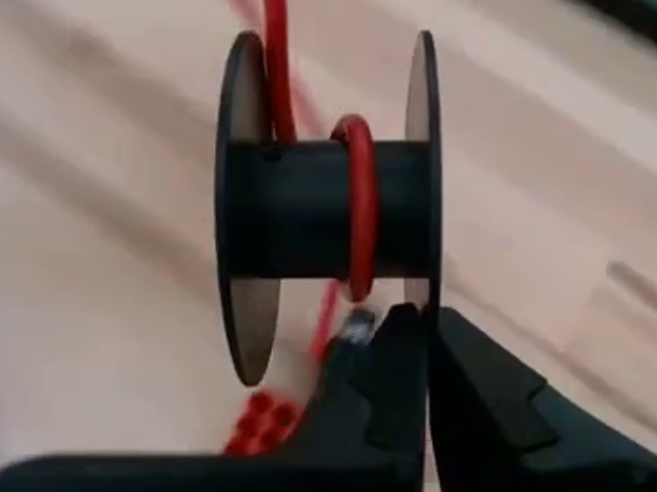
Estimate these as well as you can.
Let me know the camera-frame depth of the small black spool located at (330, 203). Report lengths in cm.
Measured from the camera, the small black spool located at (330, 203) is 10.8 cm away.
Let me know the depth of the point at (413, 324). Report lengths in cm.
Measured from the camera, the point at (413, 324) is 9.2 cm away.
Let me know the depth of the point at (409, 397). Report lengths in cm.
Measured from the camera, the point at (409, 397) is 6.9 cm away.
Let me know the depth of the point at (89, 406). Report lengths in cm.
Measured from the camera, the point at (89, 406) is 19.8 cm away.
